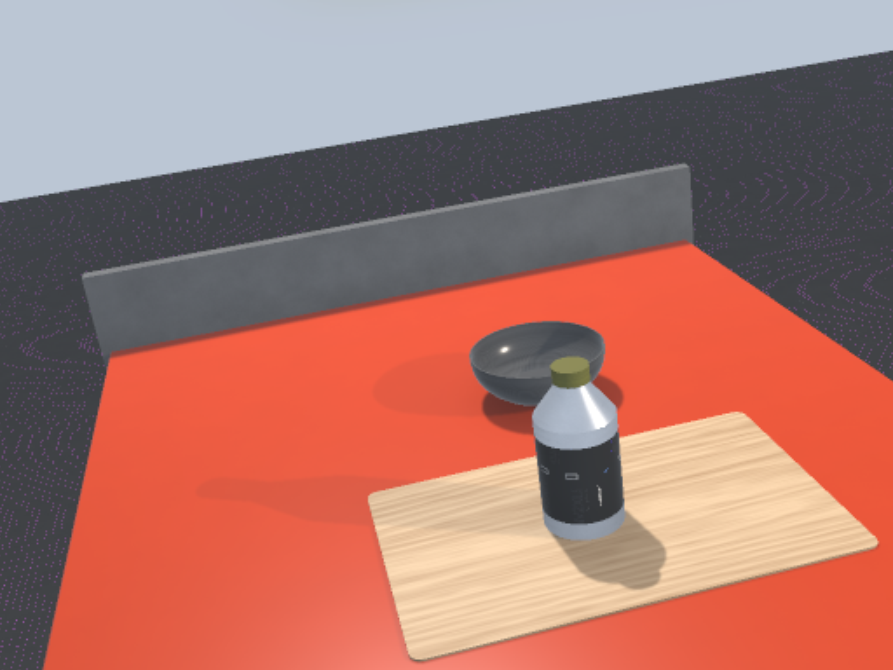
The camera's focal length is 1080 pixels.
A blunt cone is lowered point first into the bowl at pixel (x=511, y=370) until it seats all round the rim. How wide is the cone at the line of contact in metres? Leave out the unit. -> 0.13
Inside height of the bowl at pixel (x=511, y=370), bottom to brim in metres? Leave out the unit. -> 0.04
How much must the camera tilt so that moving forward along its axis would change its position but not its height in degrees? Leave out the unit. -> 23
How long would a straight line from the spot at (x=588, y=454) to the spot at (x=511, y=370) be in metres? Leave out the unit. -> 0.32
